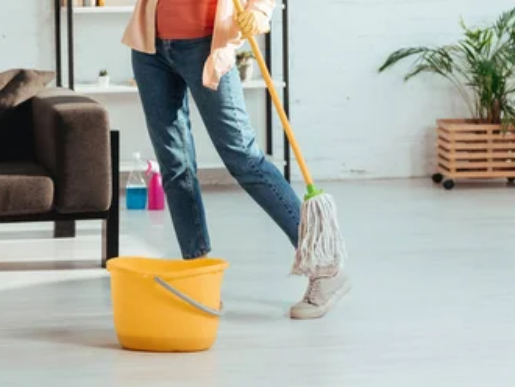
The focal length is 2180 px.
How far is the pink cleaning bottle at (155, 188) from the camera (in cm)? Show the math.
Edge pixels: (155, 161), (155, 210)
Physical span ≈ 22.5 cm
Span in the image = 210 - 161 = 49 px
Depth = focal length * physical span / span in the image = 2180 * 22.5 / 49 = 1001.0 cm
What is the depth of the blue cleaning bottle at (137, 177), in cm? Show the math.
Edge pixels: (136, 152), (136, 210)
Physical span ≈ 26.5 cm
Span in the image = 210 - 152 = 58 px
Depth = focal length * physical span / span in the image = 2180 * 26.5 / 58 = 996.0 cm
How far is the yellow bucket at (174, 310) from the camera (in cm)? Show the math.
Edge pixels: (106, 266), (227, 266)
Physical span ≈ 32.7 cm
Span in the image = 227 - 106 = 121 px
Depth = focal length * physical span / span in the image = 2180 * 32.7 / 121 = 589.1 cm
